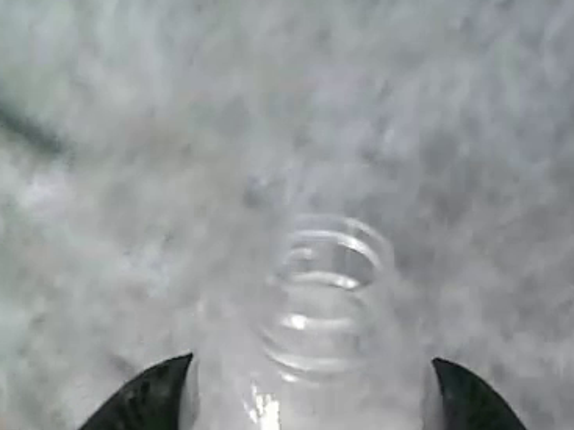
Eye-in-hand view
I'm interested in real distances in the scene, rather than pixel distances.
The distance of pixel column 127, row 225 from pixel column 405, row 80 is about 6.5 cm.
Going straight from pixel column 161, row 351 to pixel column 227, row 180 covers 5.7 cm.
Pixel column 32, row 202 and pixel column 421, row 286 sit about 7.9 cm from each other.
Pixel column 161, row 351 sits 16.6 cm from the camera.
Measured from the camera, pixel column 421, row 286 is 12.9 cm away.
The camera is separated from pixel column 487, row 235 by 11.9 cm.
